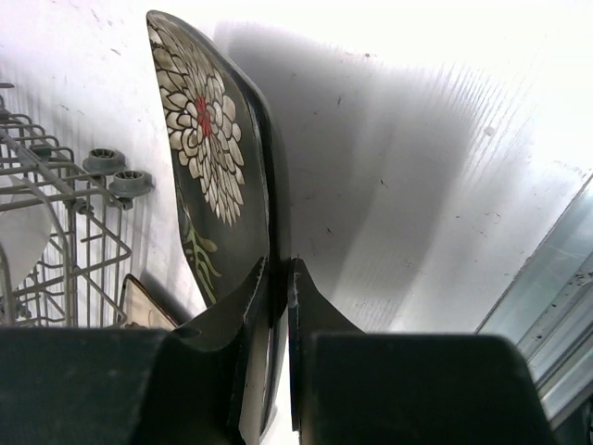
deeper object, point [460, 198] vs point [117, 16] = Point [117, 16]
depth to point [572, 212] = 6.4 inches
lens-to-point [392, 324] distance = 9.1 inches
